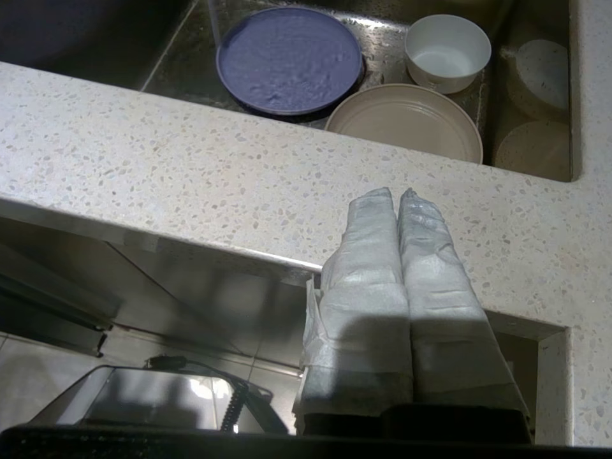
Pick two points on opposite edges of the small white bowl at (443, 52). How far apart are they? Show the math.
Actual size ≈ 11.9 cm
Edge pixels: (405, 39), (484, 66)
Size in the image = √((484 − 405)² + (66 − 39)²) = 83 px
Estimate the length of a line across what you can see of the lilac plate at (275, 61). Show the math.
Actual size ≈ 20.0 cm
Edge pixels: (216, 61), (361, 61)
Size in the image = 361 − 216 = 145 px
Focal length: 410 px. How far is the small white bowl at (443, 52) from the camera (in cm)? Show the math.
Depth = focal length × actual size ÷ size in the image = 410 × 11.9 ÷ 83 = 58.8 cm
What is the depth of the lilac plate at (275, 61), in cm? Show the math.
Depth = focal length × actual size ÷ size in the image = 410 × 20.0 ÷ 145 = 56.6 cm
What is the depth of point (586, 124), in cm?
28.8
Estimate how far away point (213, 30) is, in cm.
59.2
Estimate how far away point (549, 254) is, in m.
0.24
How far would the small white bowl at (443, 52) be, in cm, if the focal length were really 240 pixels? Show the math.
Depth = focal length × actual size ÷ size in the image = 240 × 11.9 ÷ 83 = 34.4 cm
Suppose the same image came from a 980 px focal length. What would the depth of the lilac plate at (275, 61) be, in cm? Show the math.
Depth = focal length × actual size ÷ size in the image = 980 × 20.0 ÷ 145 = 135.2 cm
